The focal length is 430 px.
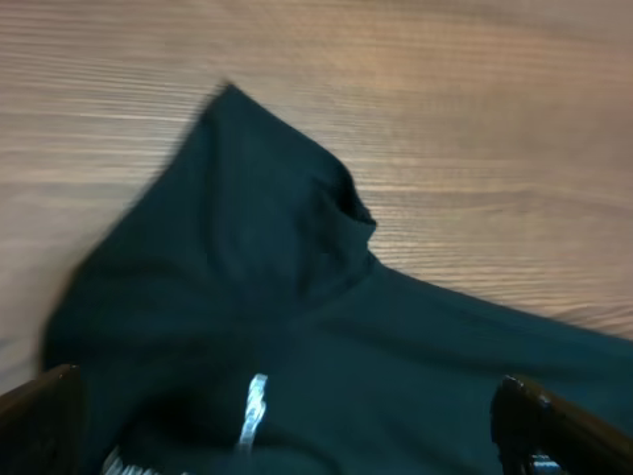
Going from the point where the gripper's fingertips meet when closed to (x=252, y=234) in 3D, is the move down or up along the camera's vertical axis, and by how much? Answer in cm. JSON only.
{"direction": "up", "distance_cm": 3.6}

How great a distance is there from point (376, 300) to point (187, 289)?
0.129 meters

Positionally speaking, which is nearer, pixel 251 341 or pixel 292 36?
pixel 251 341

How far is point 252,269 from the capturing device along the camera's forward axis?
270 millimetres

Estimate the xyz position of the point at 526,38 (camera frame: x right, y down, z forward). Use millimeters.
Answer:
(183, -174, 382)

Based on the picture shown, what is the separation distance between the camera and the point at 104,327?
0.236 metres

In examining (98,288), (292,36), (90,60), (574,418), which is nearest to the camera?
(574,418)

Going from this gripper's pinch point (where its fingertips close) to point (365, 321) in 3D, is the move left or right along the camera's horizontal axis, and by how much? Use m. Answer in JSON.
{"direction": "right", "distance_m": 0.040}

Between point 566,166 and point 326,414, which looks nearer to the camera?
point 326,414

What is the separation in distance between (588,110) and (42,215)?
448 millimetres

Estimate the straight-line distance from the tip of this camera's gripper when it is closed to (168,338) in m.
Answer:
0.176

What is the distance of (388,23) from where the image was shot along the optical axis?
0.336m

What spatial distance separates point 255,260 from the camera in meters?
0.271

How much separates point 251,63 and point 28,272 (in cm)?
19.3

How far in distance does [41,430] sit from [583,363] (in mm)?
406

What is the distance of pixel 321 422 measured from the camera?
0.927ft

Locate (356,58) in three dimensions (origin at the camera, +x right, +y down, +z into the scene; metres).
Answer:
(0.030, -0.134, 0.323)

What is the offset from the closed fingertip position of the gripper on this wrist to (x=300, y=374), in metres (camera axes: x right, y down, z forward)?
(-0.005, 0.056, 0.186)

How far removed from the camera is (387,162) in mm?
322

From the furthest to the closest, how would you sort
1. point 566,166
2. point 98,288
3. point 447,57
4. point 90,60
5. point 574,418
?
1. point 566,166
2. point 447,57
3. point 90,60
4. point 98,288
5. point 574,418

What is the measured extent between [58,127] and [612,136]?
456mm

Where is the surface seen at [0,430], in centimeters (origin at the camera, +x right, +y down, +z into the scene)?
(-5.1, 3.1, 6.5)

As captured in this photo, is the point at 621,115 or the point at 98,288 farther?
the point at 621,115

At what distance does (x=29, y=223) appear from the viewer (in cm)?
23.8

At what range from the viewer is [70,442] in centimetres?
8.6

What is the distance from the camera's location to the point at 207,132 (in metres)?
0.271

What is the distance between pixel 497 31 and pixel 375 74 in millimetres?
131
